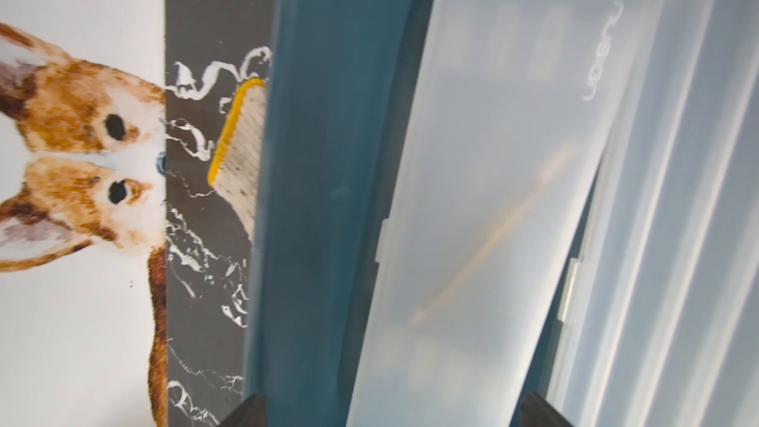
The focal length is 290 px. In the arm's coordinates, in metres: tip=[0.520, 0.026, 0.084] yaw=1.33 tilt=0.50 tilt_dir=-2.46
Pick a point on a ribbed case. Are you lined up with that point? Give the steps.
Ribbed case: pixel (690, 246)
Where the gripper would land: (442, 329)
Error right in the image ≈ 0.086 m
Error up in the image ≈ 0.048 m
Image right, in the arm's axes = (cos(yaw), sin(yaw)) = (cos(1.33), sin(1.33)) = (0.238, 0.971)
Image up, in the arm's axes = (-sin(yaw), cos(yaw)) = (-0.971, 0.238)
Move = error right · image right + error up · image up = 0.086 · (0.238, 0.971) + 0.048 · (-0.971, 0.238) = (-0.026, 0.095) m
Target = tip + move = (0.520, 0.026) + (-0.026, 0.095) = (0.494, 0.121) m
Length of the move = √((-0.026)² + 0.095²) = 0.098 m
Lined up (within 0.02 m)? 0.098 ≥ 0.02, so no
